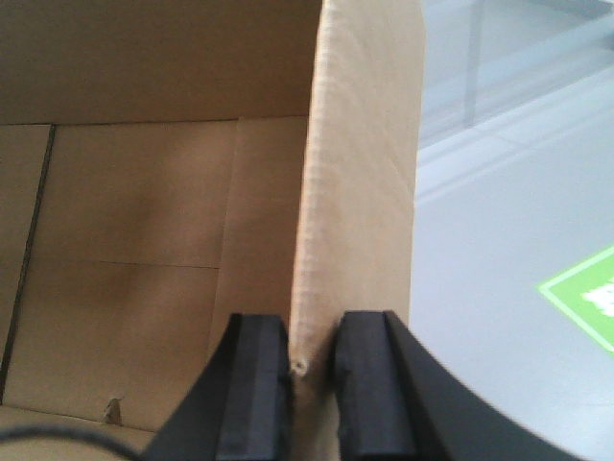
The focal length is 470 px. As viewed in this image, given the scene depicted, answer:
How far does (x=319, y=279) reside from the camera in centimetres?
10.5

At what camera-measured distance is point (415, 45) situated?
0.214 metres

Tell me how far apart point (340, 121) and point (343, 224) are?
2.6 centimetres

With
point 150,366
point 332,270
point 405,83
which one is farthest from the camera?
point 150,366

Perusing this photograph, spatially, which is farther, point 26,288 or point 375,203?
point 26,288

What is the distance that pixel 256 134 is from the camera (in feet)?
1.255

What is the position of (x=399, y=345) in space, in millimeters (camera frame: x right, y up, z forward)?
(18, -25, 93)

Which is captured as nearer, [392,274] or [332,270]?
[332,270]

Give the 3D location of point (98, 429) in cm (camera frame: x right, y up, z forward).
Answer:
(-14.6, -15.1, 33.6)

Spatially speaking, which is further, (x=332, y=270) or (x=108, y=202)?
(x=108, y=202)

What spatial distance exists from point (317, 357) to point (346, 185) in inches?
1.72

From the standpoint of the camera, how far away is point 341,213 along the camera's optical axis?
0.119 meters

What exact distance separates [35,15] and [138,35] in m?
0.075

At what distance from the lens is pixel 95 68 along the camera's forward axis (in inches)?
12.61

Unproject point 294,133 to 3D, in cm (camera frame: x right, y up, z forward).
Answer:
(-1.0, 6.2, 36.7)

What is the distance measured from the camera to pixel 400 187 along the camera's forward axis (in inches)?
7.38

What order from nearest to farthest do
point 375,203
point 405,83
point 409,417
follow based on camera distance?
point 409,417 < point 375,203 < point 405,83

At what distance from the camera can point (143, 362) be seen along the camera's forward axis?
0.356 metres

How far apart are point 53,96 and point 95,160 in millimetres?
69

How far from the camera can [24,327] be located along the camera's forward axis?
1.282 ft

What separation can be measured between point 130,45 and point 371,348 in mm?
260

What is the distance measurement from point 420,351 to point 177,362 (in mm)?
289

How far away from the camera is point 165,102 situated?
34.9cm
